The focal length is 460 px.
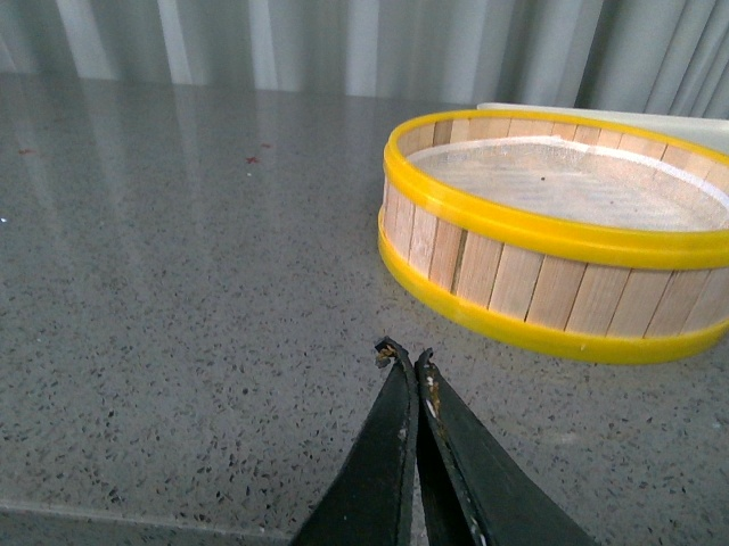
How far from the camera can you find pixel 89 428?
0.168 metres

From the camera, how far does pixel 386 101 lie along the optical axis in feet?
2.289

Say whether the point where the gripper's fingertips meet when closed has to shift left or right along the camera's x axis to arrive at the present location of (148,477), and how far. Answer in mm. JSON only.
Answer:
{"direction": "left", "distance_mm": 82}

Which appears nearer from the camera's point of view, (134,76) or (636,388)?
(636,388)

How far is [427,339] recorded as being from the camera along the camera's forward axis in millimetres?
220

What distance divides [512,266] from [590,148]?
0.219m

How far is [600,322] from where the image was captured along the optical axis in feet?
0.654

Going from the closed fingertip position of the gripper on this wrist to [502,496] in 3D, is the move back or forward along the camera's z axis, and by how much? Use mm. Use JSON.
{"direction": "back", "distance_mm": 39}

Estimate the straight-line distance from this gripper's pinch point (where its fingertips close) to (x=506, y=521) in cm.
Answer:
4.5

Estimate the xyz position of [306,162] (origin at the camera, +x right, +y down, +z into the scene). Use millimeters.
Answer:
(-54, -112, 432)

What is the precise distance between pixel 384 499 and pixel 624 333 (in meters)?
0.181

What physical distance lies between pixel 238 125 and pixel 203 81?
0.815 feet

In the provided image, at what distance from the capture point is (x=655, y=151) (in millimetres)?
328

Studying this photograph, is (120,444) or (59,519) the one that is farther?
(120,444)

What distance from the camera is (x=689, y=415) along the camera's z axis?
0.610 feet

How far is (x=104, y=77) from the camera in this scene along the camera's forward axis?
28.91 inches

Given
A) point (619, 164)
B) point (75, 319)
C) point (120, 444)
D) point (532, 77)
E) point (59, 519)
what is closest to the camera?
point (59, 519)

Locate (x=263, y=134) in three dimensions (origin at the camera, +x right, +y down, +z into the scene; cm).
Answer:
(-11.2, -16.2, 50.7)

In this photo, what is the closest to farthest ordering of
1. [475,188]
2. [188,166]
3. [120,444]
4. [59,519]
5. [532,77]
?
[59,519] → [120,444] → [475,188] → [188,166] → [532,77]

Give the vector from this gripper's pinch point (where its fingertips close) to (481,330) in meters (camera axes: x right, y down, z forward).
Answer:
(0.049, 0.003, 0.121)

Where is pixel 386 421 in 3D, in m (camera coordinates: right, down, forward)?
(0.004, 0.024, 0.077)

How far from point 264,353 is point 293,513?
0.078 meters

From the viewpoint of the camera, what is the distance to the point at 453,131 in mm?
350

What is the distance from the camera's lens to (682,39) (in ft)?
2.056

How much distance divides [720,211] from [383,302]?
0.221 m

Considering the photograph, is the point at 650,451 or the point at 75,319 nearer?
the point at 650,451

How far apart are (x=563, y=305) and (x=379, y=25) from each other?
1.966 ft
